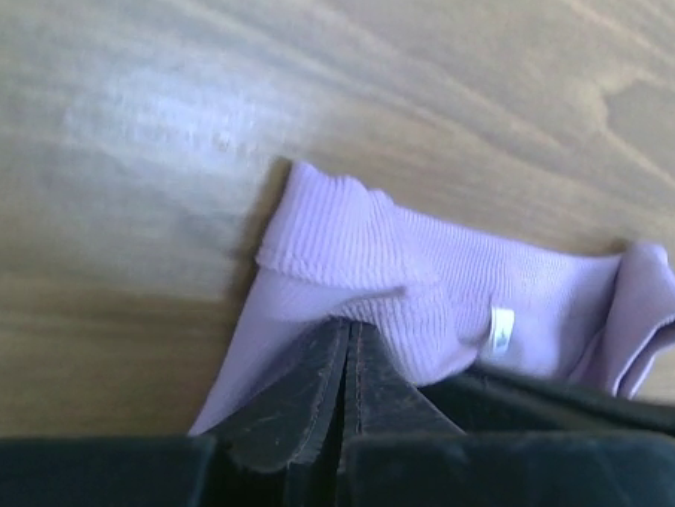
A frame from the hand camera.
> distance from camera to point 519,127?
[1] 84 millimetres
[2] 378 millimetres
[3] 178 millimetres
3
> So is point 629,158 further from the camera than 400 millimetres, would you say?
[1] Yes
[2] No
2
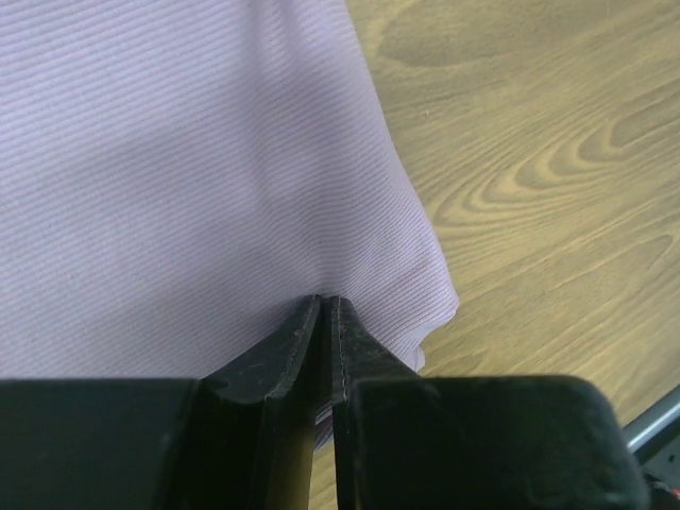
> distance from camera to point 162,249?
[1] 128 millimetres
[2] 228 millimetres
1
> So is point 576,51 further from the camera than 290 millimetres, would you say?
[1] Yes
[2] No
2
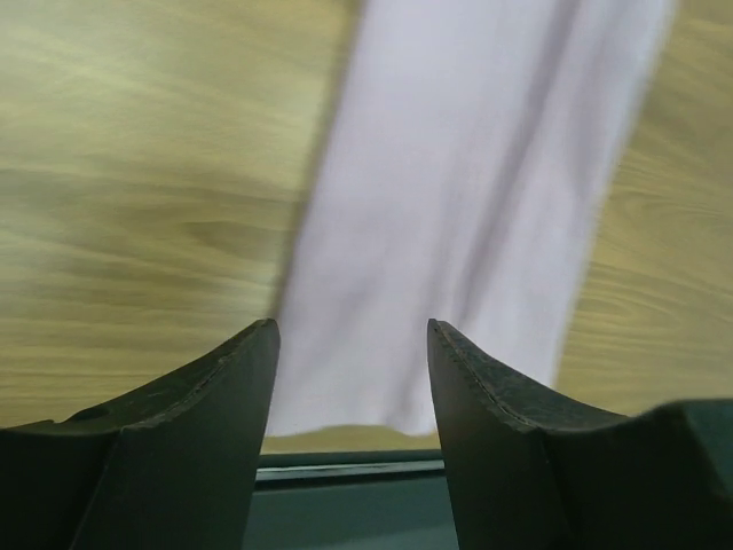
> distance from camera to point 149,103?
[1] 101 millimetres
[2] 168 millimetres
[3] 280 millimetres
2
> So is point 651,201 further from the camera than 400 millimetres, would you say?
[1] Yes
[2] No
2
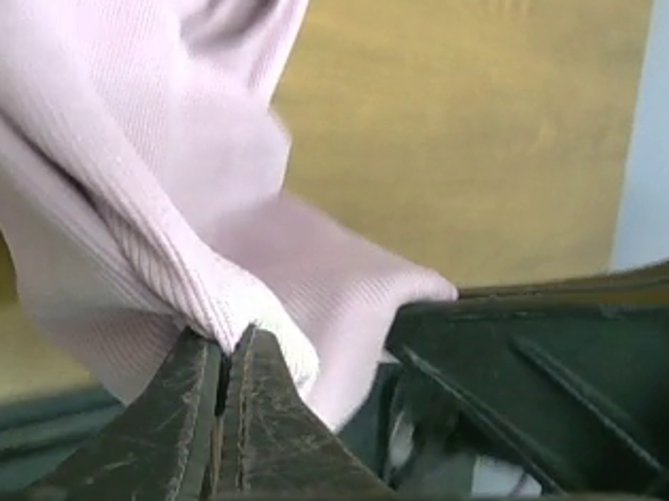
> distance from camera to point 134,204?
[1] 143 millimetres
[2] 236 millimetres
1
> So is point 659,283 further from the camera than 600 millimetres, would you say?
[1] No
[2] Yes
1
